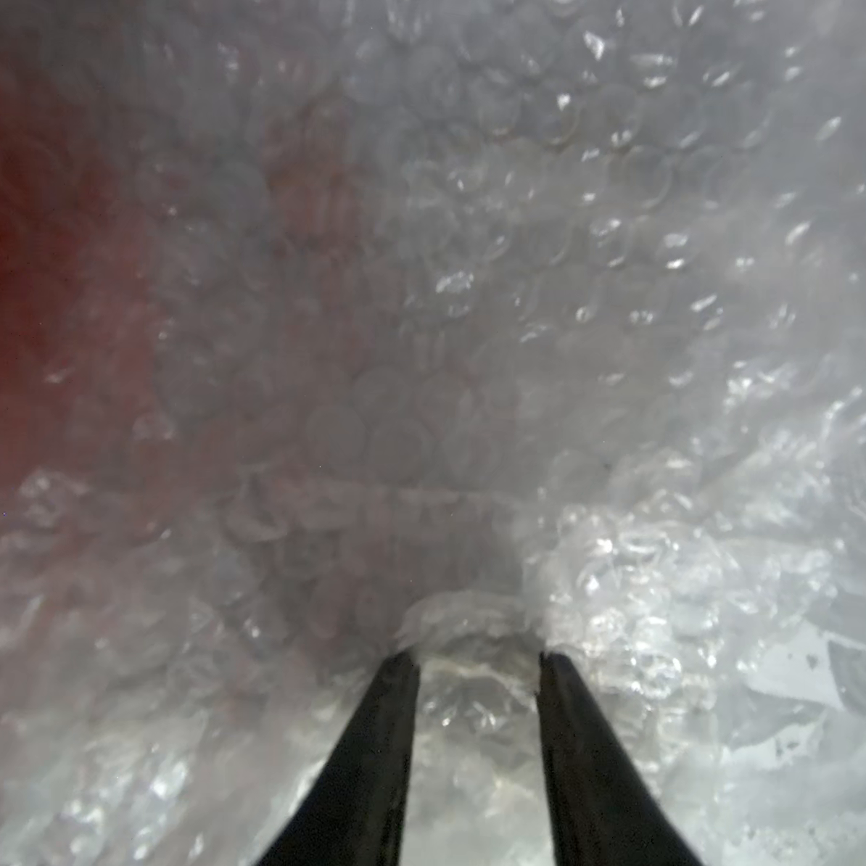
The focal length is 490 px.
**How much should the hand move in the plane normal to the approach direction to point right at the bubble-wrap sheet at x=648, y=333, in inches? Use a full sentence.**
It's 1.2 inches right and 2.3 inches up in the gripper's frame.

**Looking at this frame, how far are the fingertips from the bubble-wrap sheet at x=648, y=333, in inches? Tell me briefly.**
Approximately 2.8 inches.

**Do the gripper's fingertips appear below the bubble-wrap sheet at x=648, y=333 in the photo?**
Yes.

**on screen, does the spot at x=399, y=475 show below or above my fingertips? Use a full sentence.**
In the camera image, the spot at x=399, y=475 is above the fingertips.

